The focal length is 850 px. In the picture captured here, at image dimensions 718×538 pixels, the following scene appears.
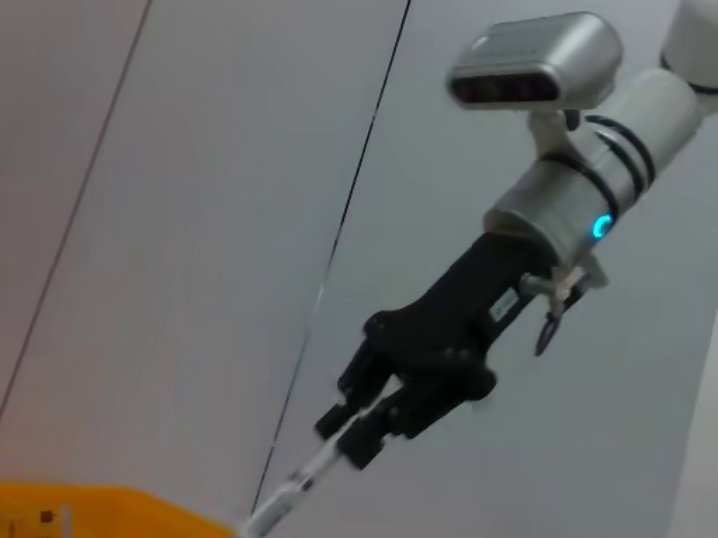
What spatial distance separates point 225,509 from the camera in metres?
0.877

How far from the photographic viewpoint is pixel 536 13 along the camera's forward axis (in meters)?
0.951

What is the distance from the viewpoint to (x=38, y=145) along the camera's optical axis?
0.554 m

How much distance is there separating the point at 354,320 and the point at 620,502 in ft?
1.062

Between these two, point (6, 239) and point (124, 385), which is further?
point (124, 385)

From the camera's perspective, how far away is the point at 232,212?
768 mm

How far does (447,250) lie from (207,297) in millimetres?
285

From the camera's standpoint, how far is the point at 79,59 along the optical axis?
57.1 cm

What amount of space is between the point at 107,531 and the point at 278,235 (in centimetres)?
33.1

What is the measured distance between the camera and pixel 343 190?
961mm

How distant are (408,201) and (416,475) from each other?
29.4 centimetres

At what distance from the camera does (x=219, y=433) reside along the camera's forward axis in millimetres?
831

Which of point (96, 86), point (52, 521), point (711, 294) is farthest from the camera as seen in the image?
point (711, 294)

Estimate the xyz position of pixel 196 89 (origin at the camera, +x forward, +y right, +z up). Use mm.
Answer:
(687, -130, 144)

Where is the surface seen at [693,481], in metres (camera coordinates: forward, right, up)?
(2.354, 0.911, -0.578)

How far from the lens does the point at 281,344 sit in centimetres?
90.6

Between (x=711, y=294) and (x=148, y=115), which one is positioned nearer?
(x=148, y=115)

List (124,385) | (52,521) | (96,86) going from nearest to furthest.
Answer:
1. (52,521)
2. (96,86)
3. (124,385)

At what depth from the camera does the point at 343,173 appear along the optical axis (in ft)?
3.122

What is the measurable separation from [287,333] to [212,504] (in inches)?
7.34

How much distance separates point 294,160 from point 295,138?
2.2 centimetres

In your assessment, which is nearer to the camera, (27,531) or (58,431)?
(27,531)

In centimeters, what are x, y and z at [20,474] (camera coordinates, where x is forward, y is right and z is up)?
(60.2, -23.3, -14.1)
